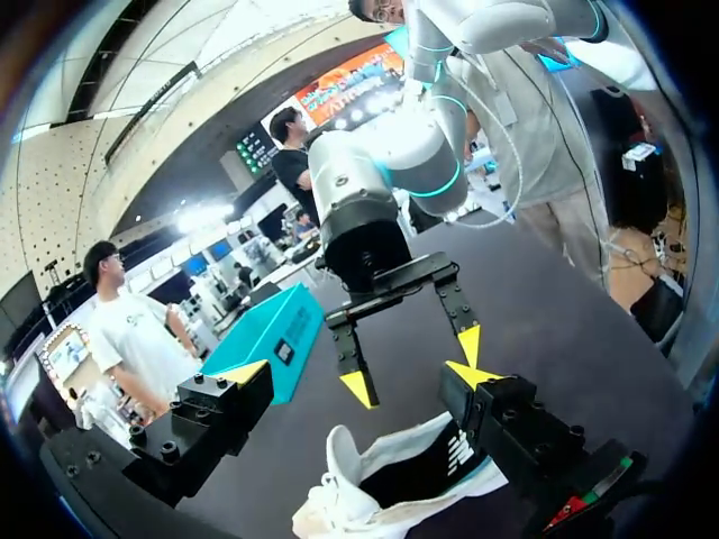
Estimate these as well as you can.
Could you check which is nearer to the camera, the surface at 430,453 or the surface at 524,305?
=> surface at 430,453
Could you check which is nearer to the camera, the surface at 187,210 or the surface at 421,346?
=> surface at 421,346
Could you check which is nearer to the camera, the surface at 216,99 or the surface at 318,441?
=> surface at 318,441
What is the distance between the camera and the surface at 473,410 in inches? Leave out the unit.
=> 2.8
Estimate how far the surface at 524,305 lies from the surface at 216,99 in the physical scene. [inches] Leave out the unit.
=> 289.0
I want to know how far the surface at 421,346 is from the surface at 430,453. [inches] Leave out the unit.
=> 9.7
